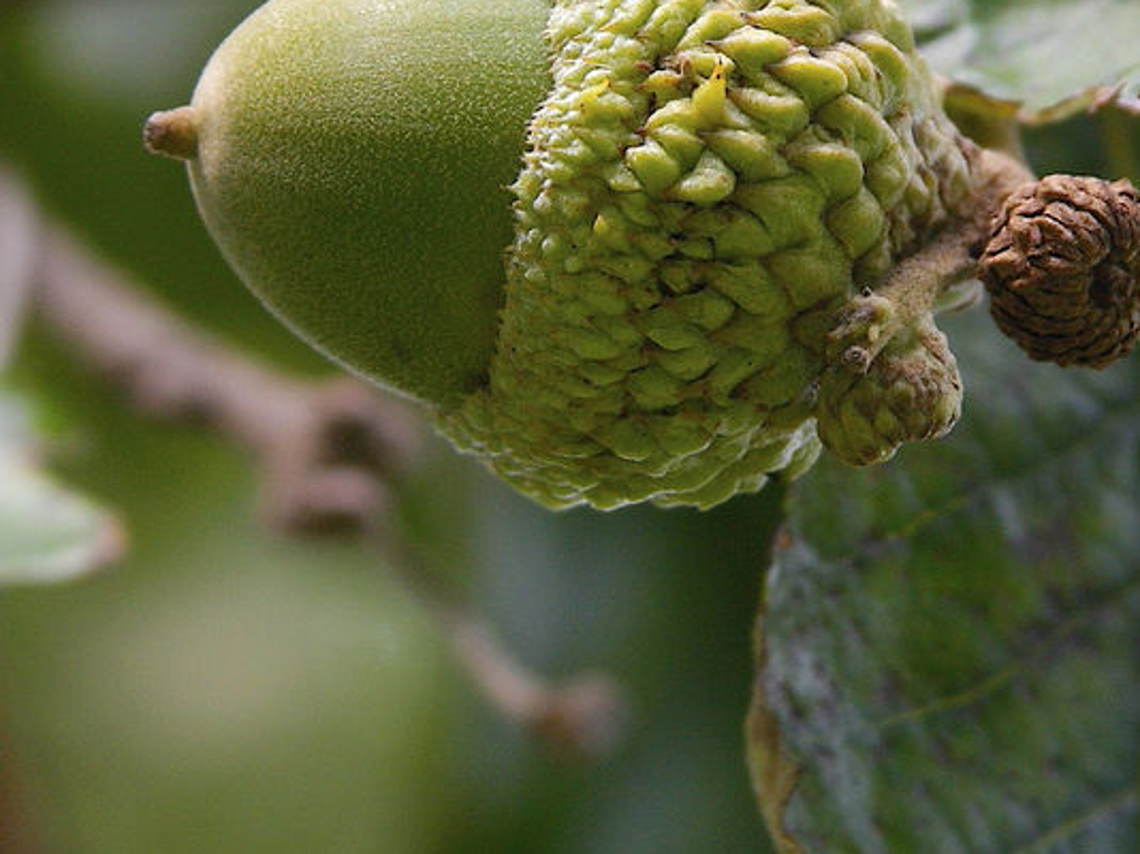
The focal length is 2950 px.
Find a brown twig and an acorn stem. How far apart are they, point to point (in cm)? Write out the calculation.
Brown twig: pixel (297, 462), depth: about 15.0 cm
Acorn stem: pixel (936, 255), depth: about 10.8 cm
Offset in the image plane: about 3.1 cm
Depth offset = 15.0 - 10.8 = 4.2 cm
Straight-line distance = sqrt(offset in the image plane^2 + depth offset^2) = sqrt(3.1^2 + 4.2^2) = 5.2 cm
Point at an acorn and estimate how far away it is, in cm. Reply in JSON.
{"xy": [607, 180], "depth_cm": 10.5}
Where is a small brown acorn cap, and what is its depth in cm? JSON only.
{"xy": [1074, 270], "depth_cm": 10.0}
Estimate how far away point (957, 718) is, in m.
0.121
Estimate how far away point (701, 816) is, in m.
0.195
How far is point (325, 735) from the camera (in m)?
0.204
